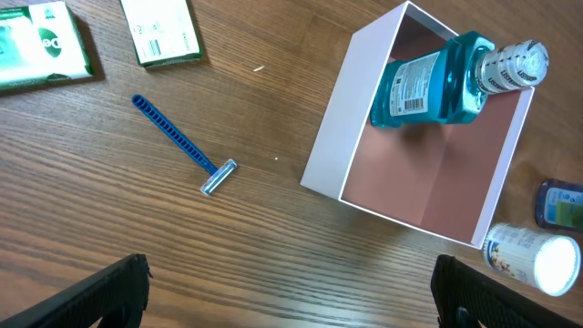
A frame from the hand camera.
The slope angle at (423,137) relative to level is 2°.
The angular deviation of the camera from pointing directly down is 19°.
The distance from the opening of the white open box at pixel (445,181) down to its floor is 0.09m.
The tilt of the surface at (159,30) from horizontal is 2°.
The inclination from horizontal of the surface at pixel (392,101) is 89°.
